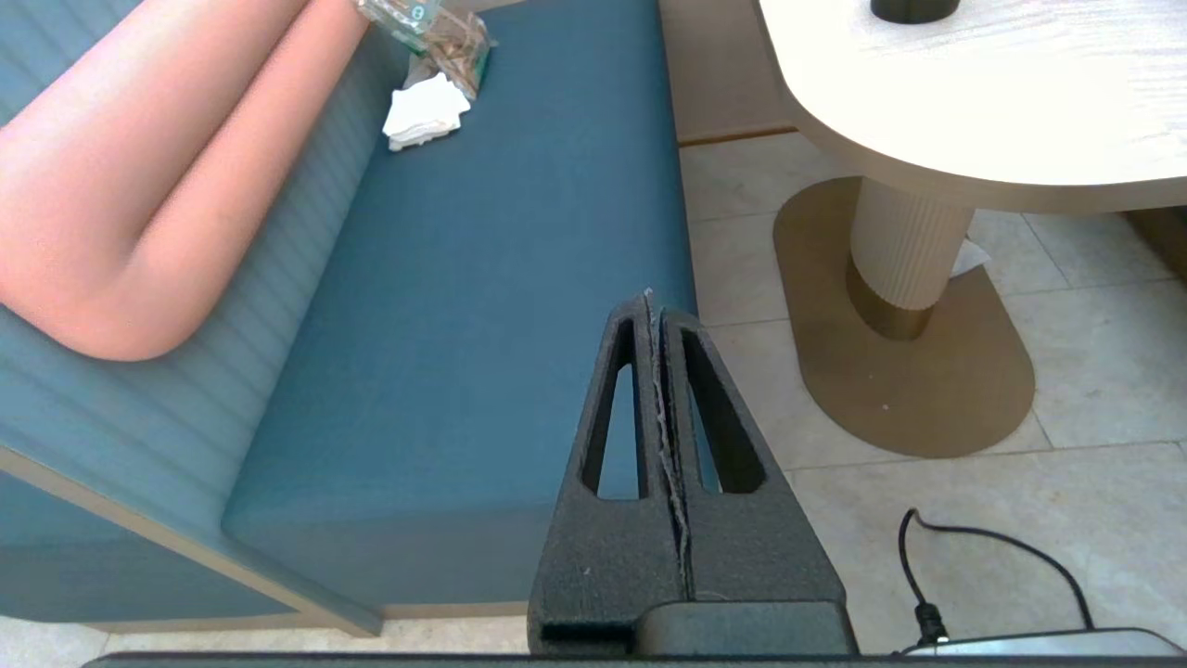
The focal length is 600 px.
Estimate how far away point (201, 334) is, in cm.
69.1
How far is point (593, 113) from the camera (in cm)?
99.0
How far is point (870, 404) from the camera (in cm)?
100.4
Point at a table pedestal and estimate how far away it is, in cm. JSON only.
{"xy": [916, 369], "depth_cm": 102.9}
